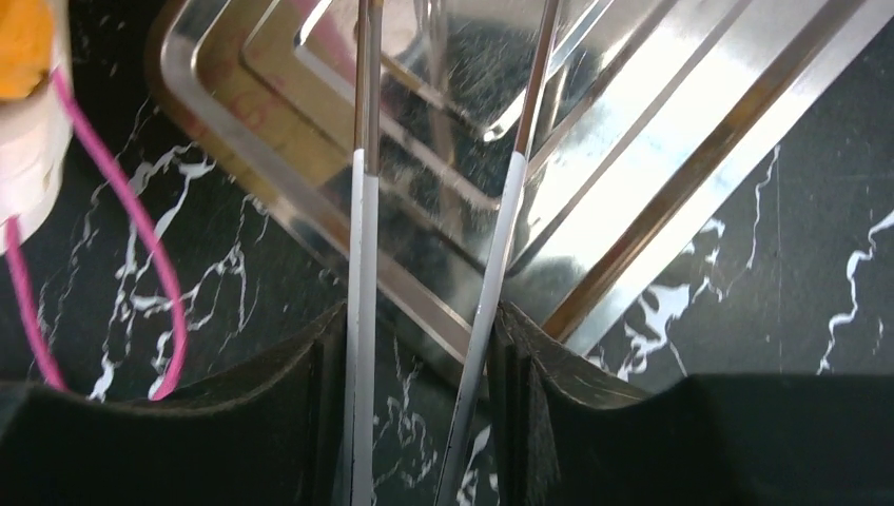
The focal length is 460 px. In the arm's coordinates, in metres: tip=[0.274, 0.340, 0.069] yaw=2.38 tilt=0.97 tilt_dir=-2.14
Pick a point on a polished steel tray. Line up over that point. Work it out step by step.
Polished steel tray: at (687, 79)
Going straight down, the gripper lands at: (457, 304)
Error right in the picture ≈ 0.095 m
Error up in the picture ≈ 0.089 m
Picture right, in the arm's axes = (cos(yaw), sin(yaw)) = (cos(2.38), sin(2.38)) = (-0.724, 0.690)
Picture up, in the arm's axes = (-sin(yaw), cos(yaw)) = (-0.690, -0.724)
Move = error right · picture right + error up · picture up = 0.095 · (-0.724, 0.690) + 0.089 · (-0.690, -0.724) = (-0.130, 0.001) m
New position = tip + move = (0.274, 0.340) + (-0.130, 0.001) = (0.144, 0.341) m
Distance to move = √((-0.130)² + 0.001²) = 0.130 m
Lined up already (within 0.02 m)? 0.130 ≥ 0.02, so no
